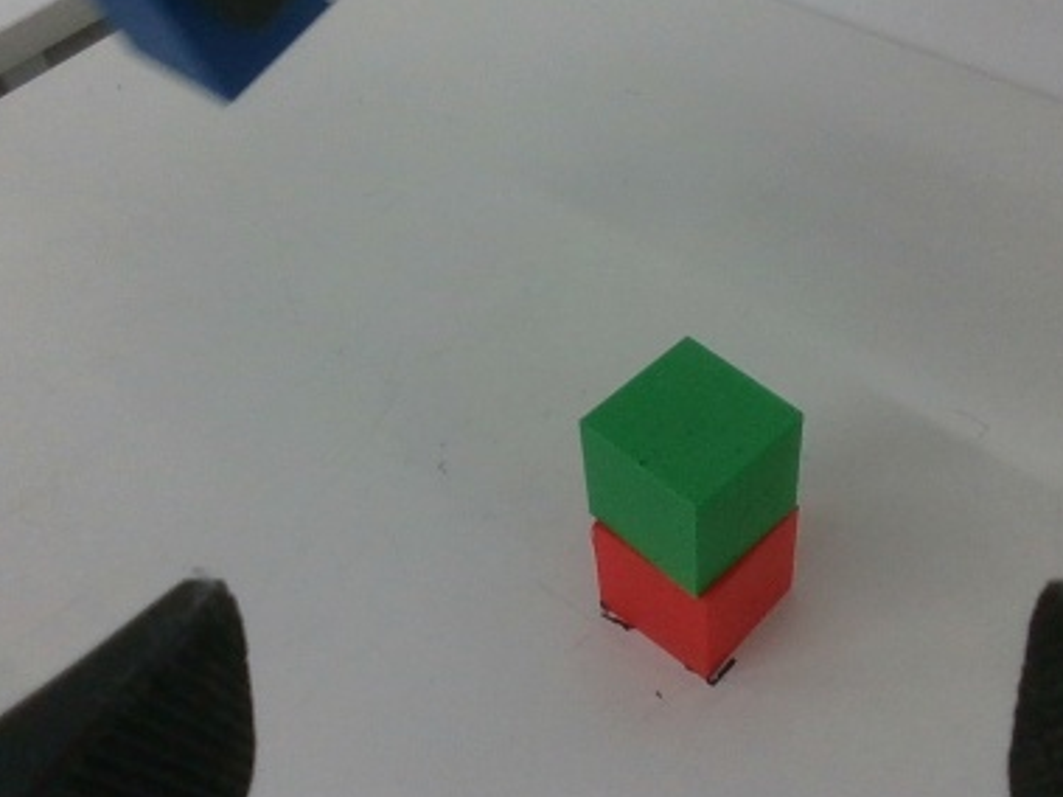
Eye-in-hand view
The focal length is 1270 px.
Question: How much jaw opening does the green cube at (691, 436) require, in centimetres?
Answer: Maybe 6.8 centimetres.

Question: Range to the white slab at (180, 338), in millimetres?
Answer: Its depth is about 581 millimetres.

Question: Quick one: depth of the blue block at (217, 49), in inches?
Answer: Roughly 13.8 inches from the viewpoint.

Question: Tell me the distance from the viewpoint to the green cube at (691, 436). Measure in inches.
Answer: I'd estimate 15.2 inches.

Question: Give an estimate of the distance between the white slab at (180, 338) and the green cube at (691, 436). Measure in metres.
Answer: 0.291 metres

